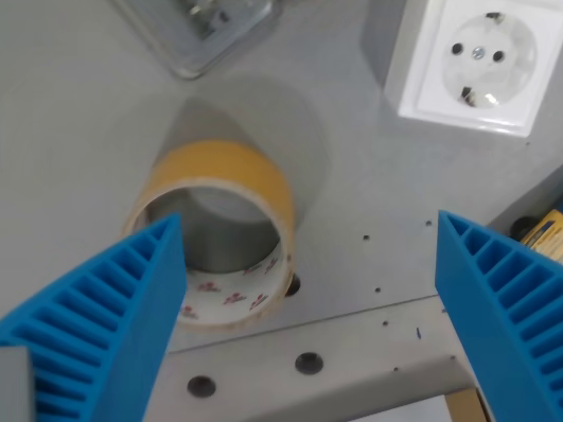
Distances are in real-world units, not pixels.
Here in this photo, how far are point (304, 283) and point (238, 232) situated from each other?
0.169ft

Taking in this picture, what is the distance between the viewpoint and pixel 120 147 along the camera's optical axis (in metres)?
0.343

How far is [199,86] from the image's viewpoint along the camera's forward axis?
328 millimetres

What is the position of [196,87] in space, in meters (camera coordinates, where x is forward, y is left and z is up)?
(0.329, 0.043, 0.063)

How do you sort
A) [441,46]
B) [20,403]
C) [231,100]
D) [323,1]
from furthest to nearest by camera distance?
[231,100]
[323,1]
[441,46]
[20,403]

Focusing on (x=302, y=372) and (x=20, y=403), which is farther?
(x=302, y=372)

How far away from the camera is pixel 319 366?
1.328ft

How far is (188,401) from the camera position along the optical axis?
41.9 cm

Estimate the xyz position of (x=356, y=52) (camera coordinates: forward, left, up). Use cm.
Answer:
(31.9, -3.7, 7.9)

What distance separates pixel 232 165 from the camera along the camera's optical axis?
12.27 inches

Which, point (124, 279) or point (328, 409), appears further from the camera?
point (328, 409)

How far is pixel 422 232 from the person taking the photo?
1.190ft

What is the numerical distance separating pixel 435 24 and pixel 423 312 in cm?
18.4

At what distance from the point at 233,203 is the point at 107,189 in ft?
0.224

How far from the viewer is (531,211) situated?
1.167ft

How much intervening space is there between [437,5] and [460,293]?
166 mm

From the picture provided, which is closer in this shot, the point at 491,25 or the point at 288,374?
the point at 491,25

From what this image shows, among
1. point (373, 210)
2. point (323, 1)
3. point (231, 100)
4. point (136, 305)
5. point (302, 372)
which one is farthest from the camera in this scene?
point (302, 372)

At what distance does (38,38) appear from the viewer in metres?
0.319

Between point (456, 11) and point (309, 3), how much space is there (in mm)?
77

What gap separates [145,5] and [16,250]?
0.164 meters

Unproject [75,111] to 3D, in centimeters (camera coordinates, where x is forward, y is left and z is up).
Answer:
(33.5, 10.5, 5.0)

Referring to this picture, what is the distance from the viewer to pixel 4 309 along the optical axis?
389mm
